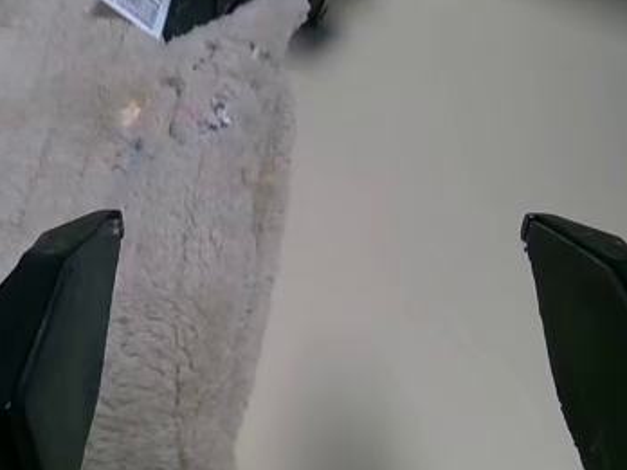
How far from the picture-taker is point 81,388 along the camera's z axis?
0.097 metres

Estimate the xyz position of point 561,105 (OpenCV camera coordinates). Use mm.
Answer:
(101, -53, 295)

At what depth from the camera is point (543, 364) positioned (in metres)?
0.221

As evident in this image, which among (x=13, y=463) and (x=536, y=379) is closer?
(x=13, y=463)

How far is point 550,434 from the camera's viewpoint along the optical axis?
208mm

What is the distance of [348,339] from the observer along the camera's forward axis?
0.707ft

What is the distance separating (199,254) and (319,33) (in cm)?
14.2

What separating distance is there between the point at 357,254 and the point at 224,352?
6.1 centimetres

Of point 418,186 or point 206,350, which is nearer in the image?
point 206,350

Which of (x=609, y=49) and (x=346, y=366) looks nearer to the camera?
(x=346, y=366)

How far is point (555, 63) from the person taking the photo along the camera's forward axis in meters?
0.311

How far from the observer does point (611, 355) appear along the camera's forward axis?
9.7 centimetres

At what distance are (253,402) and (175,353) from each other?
1.01 inches

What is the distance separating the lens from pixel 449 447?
0.201 meters

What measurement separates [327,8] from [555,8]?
0.114 meters

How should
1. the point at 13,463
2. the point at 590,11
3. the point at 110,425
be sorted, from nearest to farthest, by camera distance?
the point at 13,463
the point at 110,425
the point at 590,11

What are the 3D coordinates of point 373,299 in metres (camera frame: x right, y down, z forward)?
(0.018, 0.020, 0.225)

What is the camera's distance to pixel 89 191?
20.7cm

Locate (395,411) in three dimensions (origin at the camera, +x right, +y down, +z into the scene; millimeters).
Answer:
(22, 48, 205)

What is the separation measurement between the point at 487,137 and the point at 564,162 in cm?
3.0

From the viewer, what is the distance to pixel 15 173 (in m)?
0.212

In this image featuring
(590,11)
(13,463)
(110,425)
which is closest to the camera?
(13,463)
